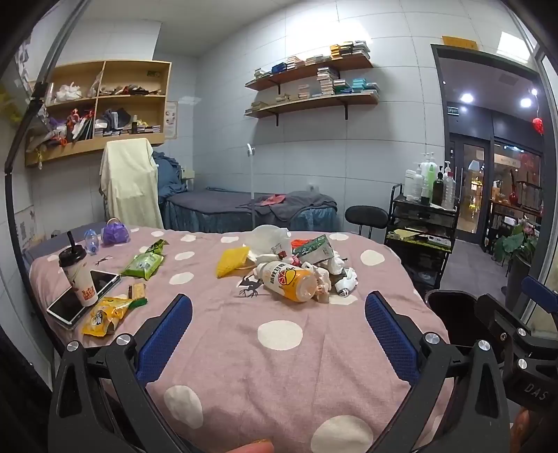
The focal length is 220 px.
Say how far the black cart at <422, 223> is from the pink polka-dot cloth at <243, 348>.
=> About 963 millimeters apart.
When you look at this photo, can you tell me which of the two, the purple pouch at <115, 233> or the pink polka-dot cloth at <243, 348>, is positioned farther away from the camera that took it?
=> The purple pouch, by depth.
Distance of the yellow snack bag at <104, 315> from the lens?
=> Around 288 millimeters.
Estimate the distance between the camera and the orange juice bottle at <289, 280>.
=> Depth: 366 millimeters.
depth from camera for the green-white carton at <314, 249>
=> Estimated at 470 millimeters.
Tell me if the green wipes pack at <143, 264> is nearer to the camera than 200 millimeters. Answer yes or no.
=> No.
The yellow wrapper at <231, 261> and the black cart at <422, 223>: which one is nearer to the camera?
=> the yellow wrapper
